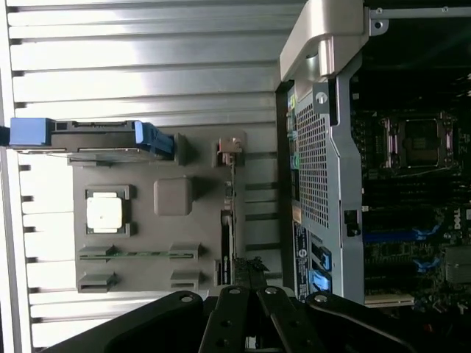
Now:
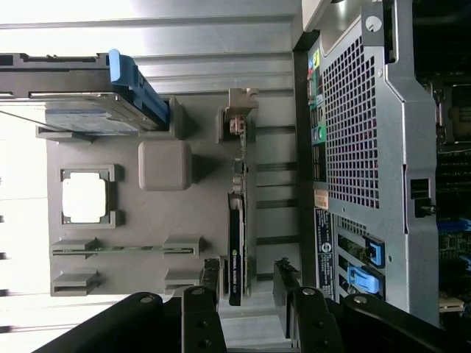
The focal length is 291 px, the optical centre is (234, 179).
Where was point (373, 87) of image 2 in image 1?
[324, 139]
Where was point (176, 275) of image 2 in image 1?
[180, 275]
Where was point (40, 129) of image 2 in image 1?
[70, 159]
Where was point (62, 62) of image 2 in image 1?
[101, 127]
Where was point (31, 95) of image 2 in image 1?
[79, 150]
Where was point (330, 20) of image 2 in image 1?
[303, 72]
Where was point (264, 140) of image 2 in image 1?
[252, 164]
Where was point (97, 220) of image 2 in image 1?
[115, 231]
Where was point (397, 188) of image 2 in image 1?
[336, 216]
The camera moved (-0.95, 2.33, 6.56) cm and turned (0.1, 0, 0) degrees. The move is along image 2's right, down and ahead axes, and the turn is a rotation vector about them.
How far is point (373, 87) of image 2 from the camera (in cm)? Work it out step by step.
Same point in image 1: (324, 139)
Lens distortion: small
Without the rotation = (324, 139) rotated by (-0.1, 0, 0) degrees = (324, 140)
Parallax in y = 140 - 87 = 53 px
Pixels from centre = 140 - 179 = -39 px
Depth = (focal length · move down - pixels from centre · move ahead) / parallax = (291 · 2.33 - (-39) · 6.56) / 53 = (678.03 - (-255.84)) / 53 = 933.87 / 53 = 17.6 cm
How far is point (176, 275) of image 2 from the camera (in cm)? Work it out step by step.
Same point in image 1: (180, 275)
Lens distortion: small
Without the rotation = (180, 275) rotated by (-0.1, 0, 0) degrees = (180, 276)
Parallax in x = 180 - 176 = 4 px, too small to triangulate
Depth by eye ≈ 29.6 cm
